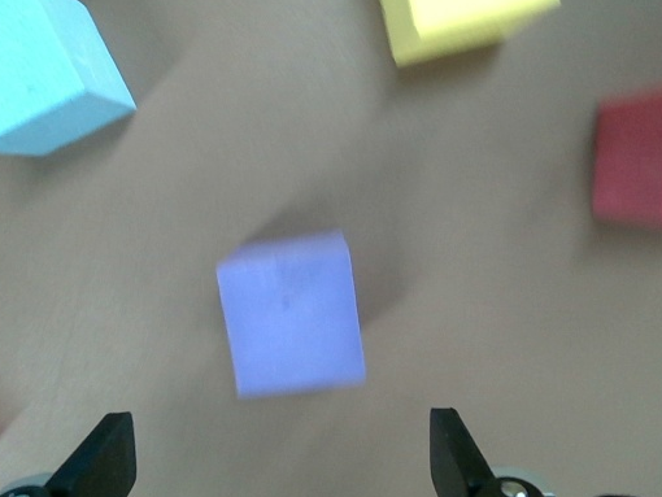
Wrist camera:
depth reading for the spot at pixel 88,399 (cm) ... 29
the red cube @ 660,156 depth (from camera) (cm) ... 23
camera-to-spot at pixel 563,219 distance (cm) ... 28
camera depth of the spot at pixel 60,491 (cm) ... 11
the spot at pixel 366,42 depth estimate (cm) ... 26
